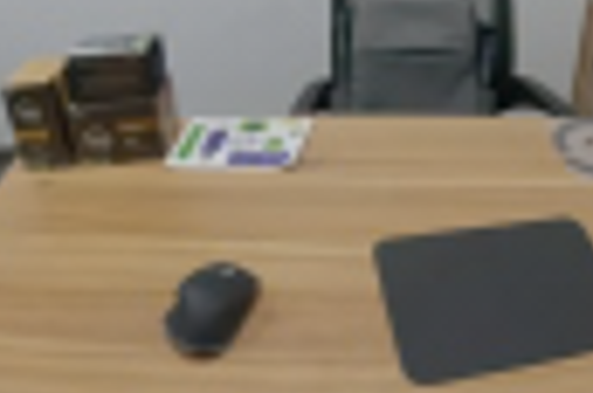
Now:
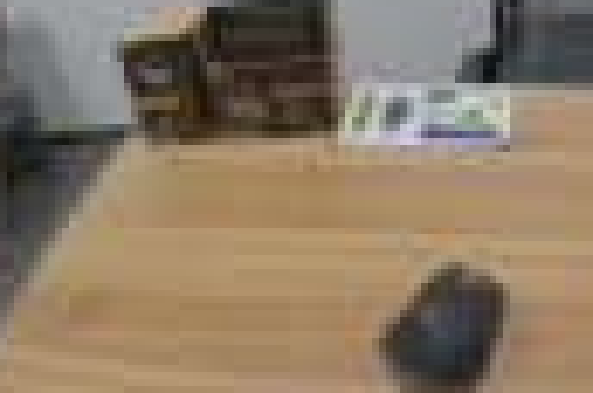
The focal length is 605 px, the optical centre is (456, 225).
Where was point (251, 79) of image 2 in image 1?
[99, 117]
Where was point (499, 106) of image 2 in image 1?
[297, 135]
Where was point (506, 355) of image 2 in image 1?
[254, 327]
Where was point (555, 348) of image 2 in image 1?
[291, 324]
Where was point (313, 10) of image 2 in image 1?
[144, 62]
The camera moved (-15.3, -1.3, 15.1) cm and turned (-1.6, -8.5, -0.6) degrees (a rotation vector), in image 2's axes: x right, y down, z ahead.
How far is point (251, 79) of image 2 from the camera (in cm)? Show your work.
Match in image 1: (99, 117)
Lens distortion: too large to triangulate
Depth: about 64.1 cm
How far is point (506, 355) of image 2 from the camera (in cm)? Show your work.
Match in image 1: (254, 327)
Lens distortion: too large to triangulate
Depth: about 45.0 cm
